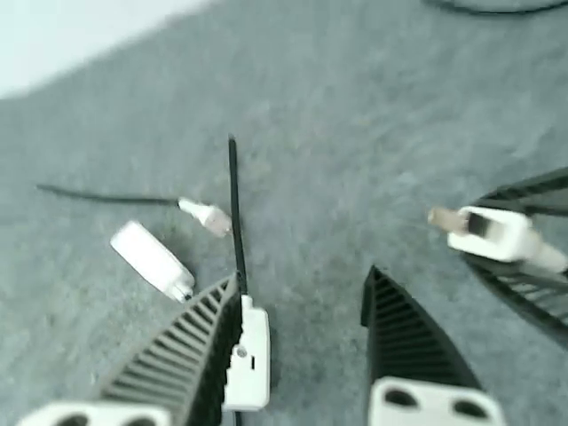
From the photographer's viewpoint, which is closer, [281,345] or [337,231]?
[281,345]

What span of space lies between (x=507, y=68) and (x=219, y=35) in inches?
9.56

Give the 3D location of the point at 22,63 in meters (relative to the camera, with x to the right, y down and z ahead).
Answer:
(-0.237, -0.138, 0.365)

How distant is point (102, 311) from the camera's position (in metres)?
0.254

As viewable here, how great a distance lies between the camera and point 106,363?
237mm

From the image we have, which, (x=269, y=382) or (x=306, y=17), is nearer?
(x=269, y=382)

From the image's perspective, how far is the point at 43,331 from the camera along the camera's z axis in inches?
10.03

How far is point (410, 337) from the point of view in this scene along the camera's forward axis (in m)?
0.086

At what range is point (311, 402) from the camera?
207 mm

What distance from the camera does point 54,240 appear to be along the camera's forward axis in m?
0.289

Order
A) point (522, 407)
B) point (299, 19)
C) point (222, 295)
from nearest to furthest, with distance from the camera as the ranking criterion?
point (222, 295), point (522, 407), point (299, 19)

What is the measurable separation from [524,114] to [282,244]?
0.610 feet

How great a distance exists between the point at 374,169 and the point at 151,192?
16.1 centimetres

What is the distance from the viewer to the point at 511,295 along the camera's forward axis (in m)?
0.117

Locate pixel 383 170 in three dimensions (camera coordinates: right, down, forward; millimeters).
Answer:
(68, -29, 268)

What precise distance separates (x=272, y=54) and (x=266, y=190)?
139 mm

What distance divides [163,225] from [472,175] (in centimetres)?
20.7

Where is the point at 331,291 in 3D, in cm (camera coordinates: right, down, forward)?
(2.9, 4.5, 23.4)

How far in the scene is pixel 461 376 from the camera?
75 mm

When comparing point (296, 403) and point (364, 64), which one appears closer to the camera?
point (296, 403)

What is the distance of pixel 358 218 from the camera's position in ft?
0.832

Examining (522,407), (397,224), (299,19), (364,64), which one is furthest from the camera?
(299,19)

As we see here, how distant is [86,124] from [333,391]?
0.292 metres
